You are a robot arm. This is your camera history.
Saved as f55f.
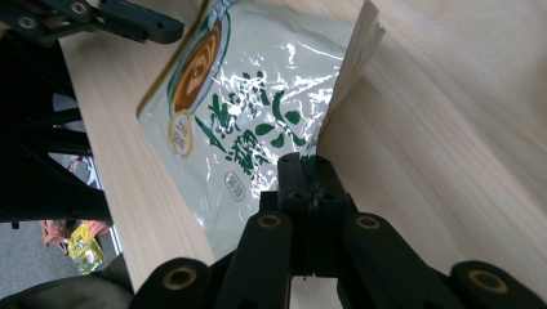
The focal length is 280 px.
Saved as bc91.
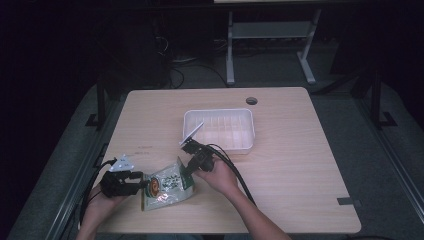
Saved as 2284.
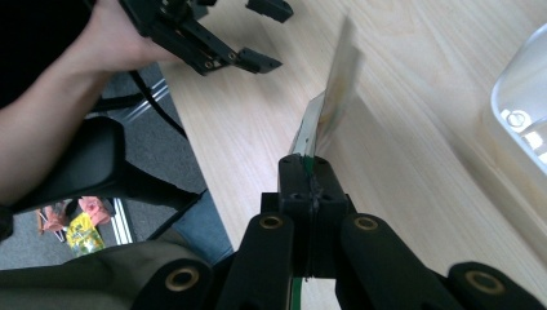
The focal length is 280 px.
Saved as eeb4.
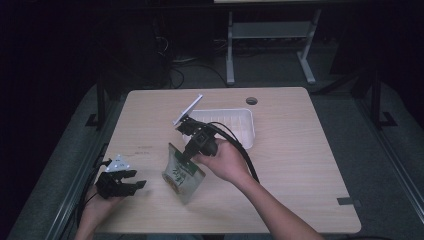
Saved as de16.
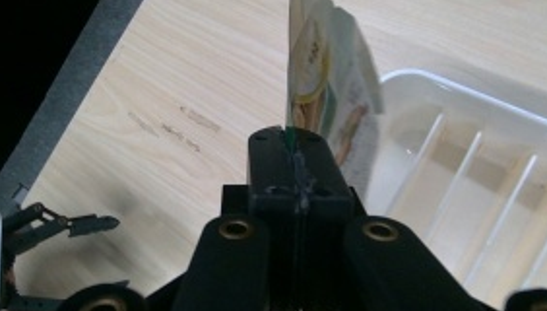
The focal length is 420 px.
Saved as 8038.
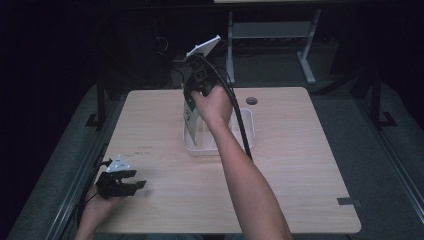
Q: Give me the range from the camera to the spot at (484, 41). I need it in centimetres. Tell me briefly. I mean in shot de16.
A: Depth: 32.3 centimetres.
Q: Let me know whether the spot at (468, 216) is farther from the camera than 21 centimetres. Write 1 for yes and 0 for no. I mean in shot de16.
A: 1
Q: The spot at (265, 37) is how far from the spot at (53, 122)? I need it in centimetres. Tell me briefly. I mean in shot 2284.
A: Best guess: 23.8 centimetres.
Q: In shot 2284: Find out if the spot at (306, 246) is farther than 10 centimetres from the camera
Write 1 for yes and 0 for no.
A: 0
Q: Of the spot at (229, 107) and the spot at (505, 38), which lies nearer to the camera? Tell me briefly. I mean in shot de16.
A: Closer: the spot at (505, 38)
